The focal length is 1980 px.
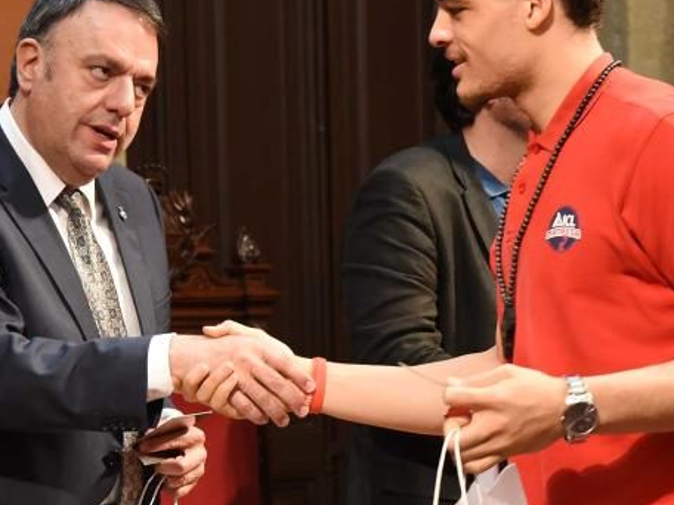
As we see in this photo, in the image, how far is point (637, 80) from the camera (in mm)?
2108

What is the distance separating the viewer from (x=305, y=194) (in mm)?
4575

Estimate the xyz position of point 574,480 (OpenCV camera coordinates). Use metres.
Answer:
(0.24, 0.23, 2.01)

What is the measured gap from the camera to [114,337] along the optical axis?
287 centimetres

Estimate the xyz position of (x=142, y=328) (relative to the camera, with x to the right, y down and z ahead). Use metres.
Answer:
(-0.30, 0.12, 3.01)

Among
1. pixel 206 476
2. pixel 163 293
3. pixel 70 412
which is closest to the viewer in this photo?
pixel 70 412

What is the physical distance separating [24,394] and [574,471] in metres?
0.91

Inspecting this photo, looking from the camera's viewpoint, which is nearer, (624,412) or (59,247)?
(624,412)

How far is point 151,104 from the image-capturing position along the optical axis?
4338 mm

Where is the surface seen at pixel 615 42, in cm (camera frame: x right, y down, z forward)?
(68, -51, 486)

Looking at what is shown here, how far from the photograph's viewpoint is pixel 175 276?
12.7ft

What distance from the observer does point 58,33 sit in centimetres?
299

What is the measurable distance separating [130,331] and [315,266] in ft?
5.28

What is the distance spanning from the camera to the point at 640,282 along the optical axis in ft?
6.49

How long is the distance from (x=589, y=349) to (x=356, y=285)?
1466 millimetres

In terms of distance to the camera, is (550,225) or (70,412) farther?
(70,412)

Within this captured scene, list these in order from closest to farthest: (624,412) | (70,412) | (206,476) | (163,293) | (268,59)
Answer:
1. (624,412)
2. (70,412)
3. (163,293)
4. (206,476)
5. (268,59)

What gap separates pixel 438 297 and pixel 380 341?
0.16m

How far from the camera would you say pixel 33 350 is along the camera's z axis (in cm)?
267

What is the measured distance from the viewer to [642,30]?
4.84 meters

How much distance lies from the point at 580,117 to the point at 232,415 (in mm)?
865

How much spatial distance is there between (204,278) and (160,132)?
1.76ft

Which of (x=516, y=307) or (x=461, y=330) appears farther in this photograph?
(x=461, y=330)
